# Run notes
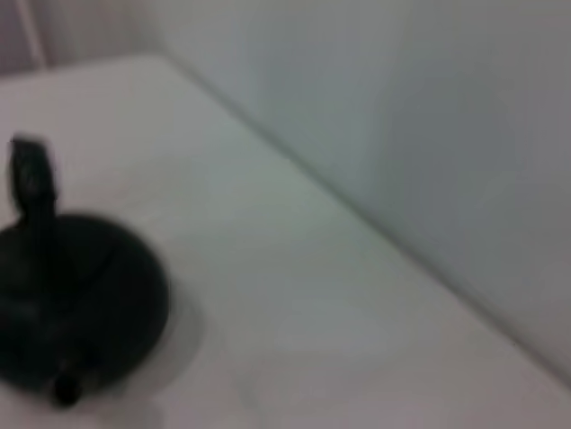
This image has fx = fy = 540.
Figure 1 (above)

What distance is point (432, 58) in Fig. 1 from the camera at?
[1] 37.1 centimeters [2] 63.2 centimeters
1

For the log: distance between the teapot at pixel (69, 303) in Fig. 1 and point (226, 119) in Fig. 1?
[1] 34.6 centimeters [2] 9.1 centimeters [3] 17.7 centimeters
1

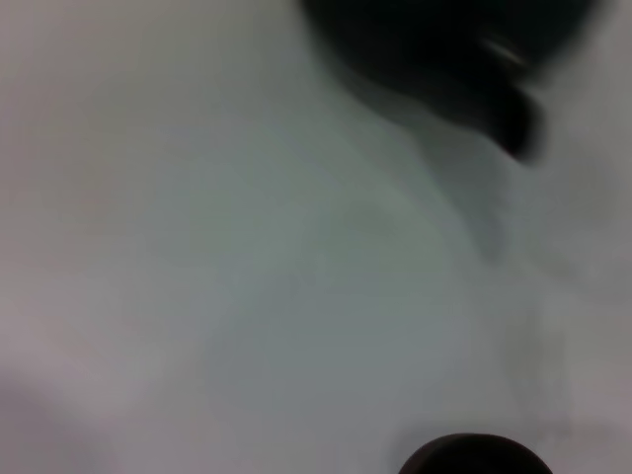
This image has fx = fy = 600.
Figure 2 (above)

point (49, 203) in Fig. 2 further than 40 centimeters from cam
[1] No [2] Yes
1

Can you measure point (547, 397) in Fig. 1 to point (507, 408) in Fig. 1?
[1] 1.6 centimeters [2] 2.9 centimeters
2

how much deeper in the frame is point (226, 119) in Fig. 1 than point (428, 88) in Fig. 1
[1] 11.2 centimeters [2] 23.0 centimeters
2

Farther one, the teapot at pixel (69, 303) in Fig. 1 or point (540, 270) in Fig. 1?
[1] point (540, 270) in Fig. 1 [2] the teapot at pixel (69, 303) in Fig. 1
1

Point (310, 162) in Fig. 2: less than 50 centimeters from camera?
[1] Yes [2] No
1

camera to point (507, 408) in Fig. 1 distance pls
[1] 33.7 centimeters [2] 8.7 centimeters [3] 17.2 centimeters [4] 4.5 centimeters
1

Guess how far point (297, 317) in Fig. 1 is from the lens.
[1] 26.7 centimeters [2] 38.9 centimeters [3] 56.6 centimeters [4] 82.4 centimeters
2

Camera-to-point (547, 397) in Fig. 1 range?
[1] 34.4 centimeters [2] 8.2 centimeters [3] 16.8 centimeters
1

